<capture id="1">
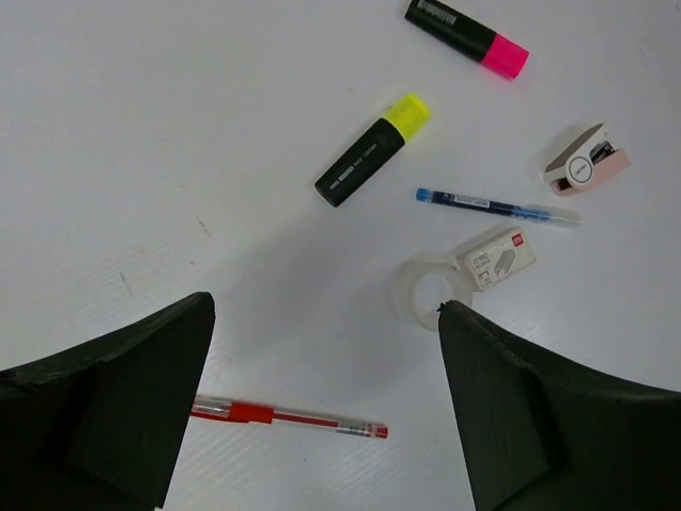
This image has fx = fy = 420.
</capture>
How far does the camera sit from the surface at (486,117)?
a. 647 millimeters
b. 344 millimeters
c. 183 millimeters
b

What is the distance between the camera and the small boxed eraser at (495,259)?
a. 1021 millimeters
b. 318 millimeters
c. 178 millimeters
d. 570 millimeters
b

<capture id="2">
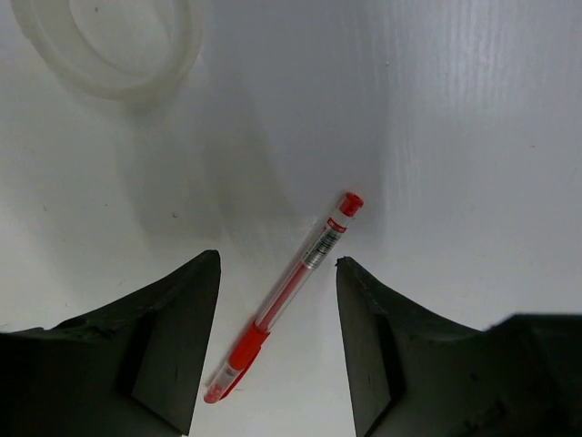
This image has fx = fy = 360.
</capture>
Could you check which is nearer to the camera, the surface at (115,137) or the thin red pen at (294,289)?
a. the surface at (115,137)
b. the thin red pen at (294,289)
a

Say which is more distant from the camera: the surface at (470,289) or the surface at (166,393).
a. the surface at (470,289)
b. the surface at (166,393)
a

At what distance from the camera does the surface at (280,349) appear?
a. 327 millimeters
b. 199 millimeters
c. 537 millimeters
b

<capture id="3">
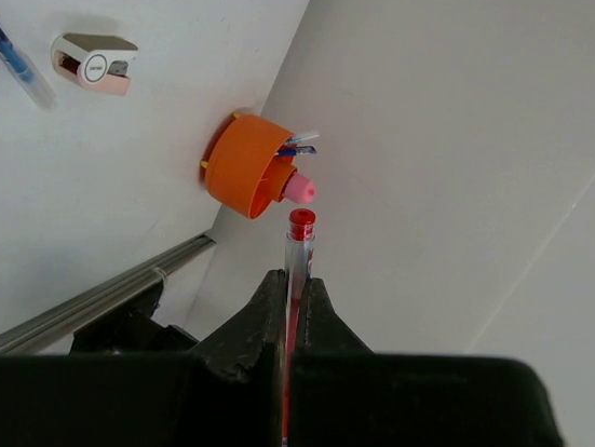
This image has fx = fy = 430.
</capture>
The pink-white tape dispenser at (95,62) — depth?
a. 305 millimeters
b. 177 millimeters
a

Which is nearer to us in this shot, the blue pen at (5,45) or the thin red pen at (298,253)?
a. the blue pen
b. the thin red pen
b

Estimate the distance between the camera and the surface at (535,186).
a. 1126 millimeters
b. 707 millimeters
b

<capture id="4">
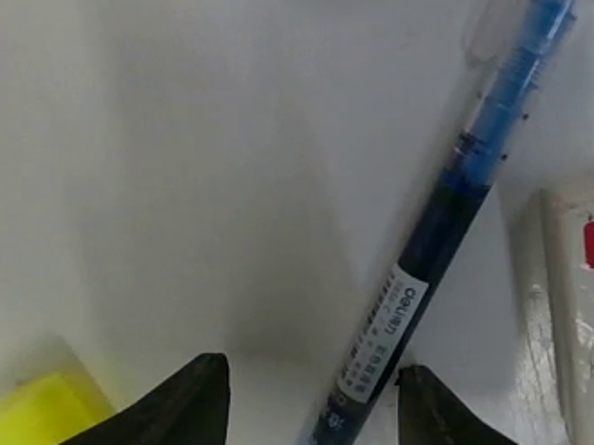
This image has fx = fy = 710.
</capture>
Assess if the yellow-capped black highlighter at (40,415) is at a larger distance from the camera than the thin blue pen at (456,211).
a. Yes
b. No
a

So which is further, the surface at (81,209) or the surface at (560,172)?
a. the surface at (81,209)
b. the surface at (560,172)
a

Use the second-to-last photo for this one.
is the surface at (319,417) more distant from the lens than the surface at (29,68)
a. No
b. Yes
a

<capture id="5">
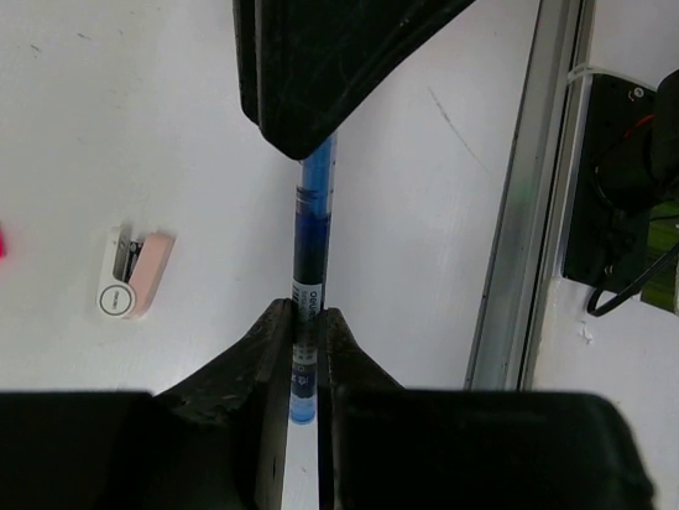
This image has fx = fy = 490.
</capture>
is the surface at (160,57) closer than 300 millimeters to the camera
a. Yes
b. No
b

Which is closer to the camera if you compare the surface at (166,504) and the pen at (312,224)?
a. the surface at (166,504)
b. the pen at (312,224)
a

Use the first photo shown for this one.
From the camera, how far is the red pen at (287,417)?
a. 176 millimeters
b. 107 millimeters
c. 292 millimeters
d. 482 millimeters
c

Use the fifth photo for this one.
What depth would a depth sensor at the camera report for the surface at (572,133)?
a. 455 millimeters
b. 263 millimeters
a

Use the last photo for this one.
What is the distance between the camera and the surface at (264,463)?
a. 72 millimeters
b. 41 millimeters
a

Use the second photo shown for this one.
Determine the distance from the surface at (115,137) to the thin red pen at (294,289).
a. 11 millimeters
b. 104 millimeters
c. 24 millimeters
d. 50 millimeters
b

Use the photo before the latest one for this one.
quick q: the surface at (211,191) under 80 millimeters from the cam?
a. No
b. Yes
a

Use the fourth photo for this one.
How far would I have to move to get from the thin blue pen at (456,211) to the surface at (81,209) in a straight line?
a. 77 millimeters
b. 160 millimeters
a

